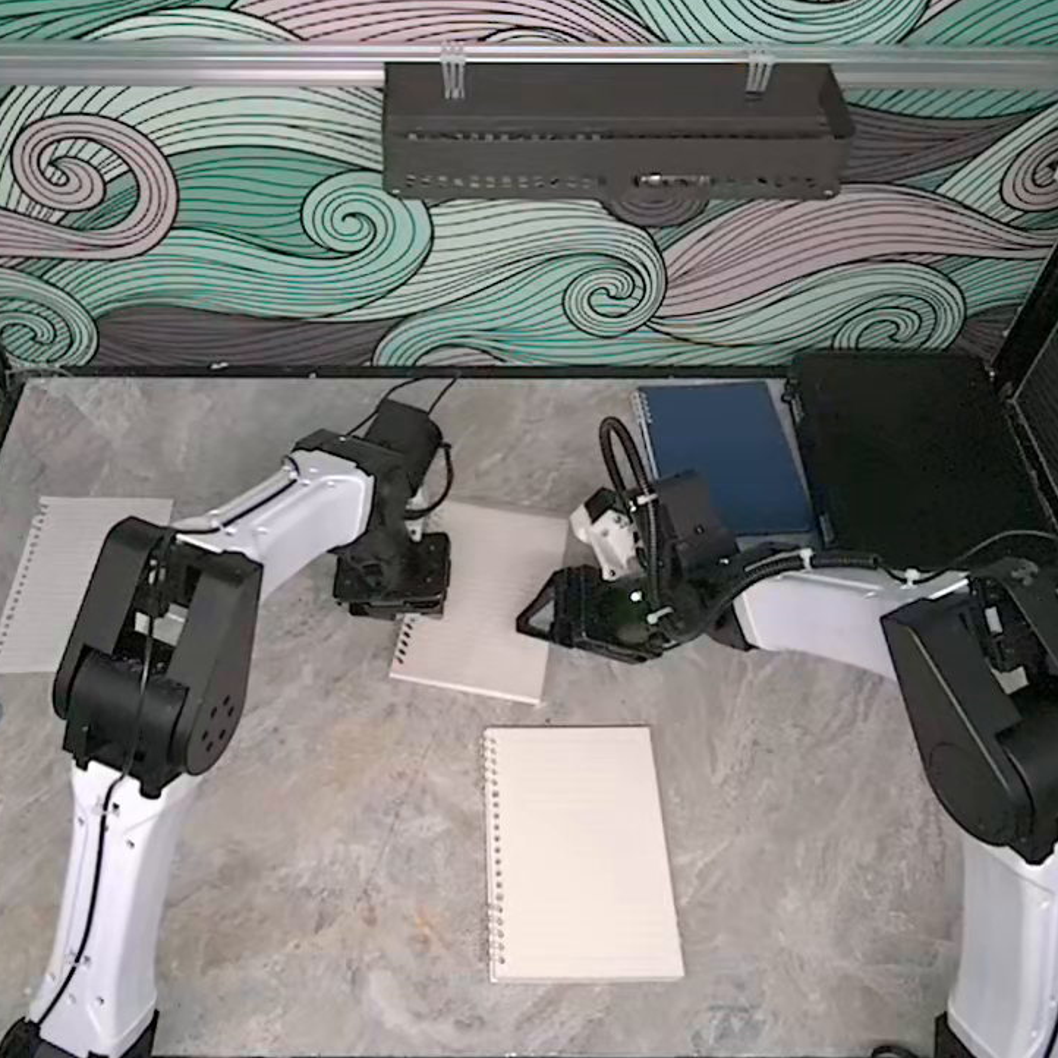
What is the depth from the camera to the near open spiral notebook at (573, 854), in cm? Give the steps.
Edge pixels: (482, 858), (664, 849)
True size ≈ 15.0 cm
Size in the image = √((664 − 482)² + (858 − 849)²) = 182 px
Focal length ≈ 1060 px
Depth = focal length × true size / size in the image = 1060 × 15.0 / 182 = 87.4 cm
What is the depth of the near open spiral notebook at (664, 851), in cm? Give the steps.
Edge pixels: (645, 726), (682, 976)
True size ≈ 20.2 cm
Size in the image = √((682 − 645)² + (976 − 726)²) = 253 px
Depth = focal length × true size / size in the image = 1060 × 20.2 / 253 = 84.6 cm
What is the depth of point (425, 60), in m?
0.946
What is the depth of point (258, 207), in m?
1.119
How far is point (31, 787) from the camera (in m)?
0.916
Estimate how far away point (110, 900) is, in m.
0.615
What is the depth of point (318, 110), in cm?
102.3
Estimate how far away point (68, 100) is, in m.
1.023
